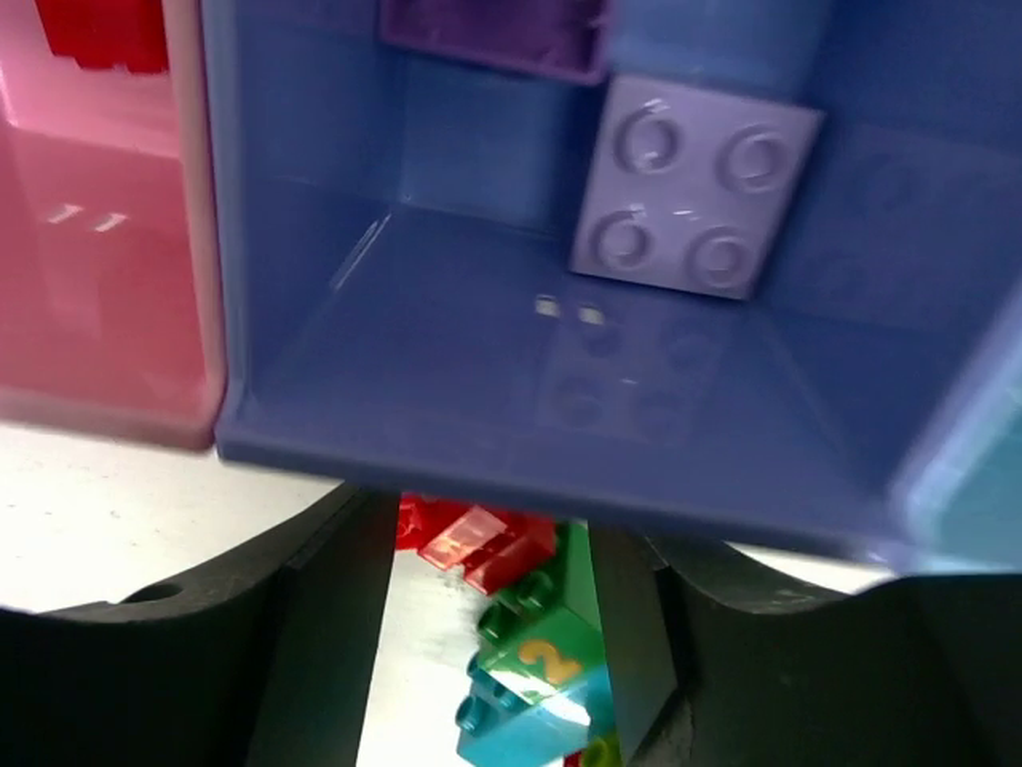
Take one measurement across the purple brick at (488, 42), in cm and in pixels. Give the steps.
Physical size ~ 2.9 cm
Endpoints: (385, 42), (601, 42)
Size in the image = 601 - 385 = 216 px
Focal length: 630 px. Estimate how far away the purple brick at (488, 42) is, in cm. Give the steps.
Distance from the camera = focal length * physical size / size in the image = 630 * 2.9 / 216 = 8.5 cm
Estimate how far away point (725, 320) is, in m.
0.10
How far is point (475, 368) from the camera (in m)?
0.08
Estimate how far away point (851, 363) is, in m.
0.08
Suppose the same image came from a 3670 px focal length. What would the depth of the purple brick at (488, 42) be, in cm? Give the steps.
Distance from the camera = focal length * physical size / size in the image = 3670 * 2.9 / 216 = 49.3 cm
